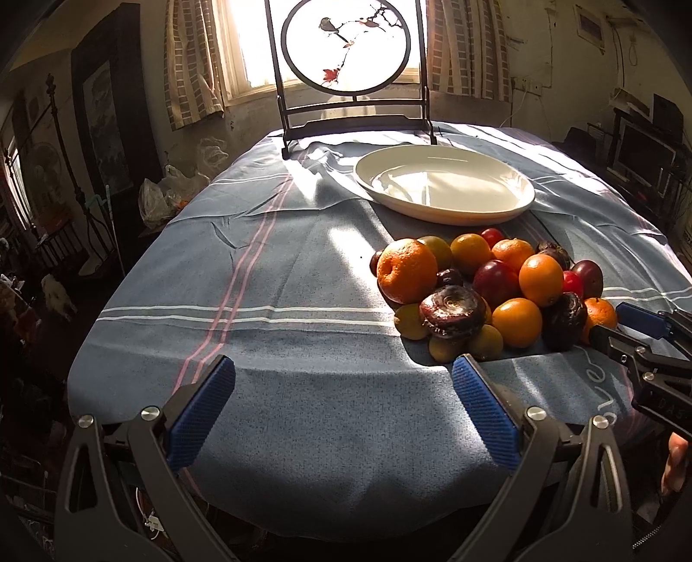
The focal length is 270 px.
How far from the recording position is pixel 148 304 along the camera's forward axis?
0.223 m

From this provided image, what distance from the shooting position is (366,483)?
10.3cm

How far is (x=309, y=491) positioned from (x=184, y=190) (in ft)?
4.323

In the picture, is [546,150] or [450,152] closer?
[450,152]

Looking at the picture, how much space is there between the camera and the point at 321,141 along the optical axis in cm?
59.3

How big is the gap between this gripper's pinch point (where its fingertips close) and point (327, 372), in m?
0.026

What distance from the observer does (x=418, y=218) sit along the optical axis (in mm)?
268

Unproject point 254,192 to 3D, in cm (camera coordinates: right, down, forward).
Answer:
(-14.4, -14.8, 39.5)

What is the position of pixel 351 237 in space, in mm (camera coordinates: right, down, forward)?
(8, -48, 276)

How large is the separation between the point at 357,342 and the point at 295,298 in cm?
7.0

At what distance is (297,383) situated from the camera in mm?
146

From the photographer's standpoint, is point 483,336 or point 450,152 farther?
point 450,152

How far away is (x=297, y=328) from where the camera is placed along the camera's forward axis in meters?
0.196

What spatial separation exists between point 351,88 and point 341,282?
0.527 m

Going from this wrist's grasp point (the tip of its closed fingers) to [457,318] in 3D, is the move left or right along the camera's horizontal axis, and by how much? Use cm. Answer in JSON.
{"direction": "right", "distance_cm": 6.3}

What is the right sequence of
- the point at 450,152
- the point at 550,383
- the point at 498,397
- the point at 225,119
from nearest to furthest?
the point at 498,397 < the point at 550,383 < the point at 450,152 < the point at 225,119

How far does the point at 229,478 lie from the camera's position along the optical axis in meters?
0.107

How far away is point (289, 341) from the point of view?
0.187 m

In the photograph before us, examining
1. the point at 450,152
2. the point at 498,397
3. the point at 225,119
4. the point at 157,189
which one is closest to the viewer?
the point at 498,397

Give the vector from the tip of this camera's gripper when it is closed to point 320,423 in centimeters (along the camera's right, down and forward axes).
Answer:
(-1.2, 4.0, -0.2)

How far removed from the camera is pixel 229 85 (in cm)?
101.0

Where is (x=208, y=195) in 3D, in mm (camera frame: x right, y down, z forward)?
(-234, -154, 401)

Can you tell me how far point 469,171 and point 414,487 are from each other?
1.406 ft

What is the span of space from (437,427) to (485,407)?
0.051 m

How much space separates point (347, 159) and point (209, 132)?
108.6 cm

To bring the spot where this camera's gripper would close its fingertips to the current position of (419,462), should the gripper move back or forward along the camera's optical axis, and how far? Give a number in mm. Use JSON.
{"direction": "back", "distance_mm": 23}

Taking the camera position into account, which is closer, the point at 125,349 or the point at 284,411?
the point at 284,411
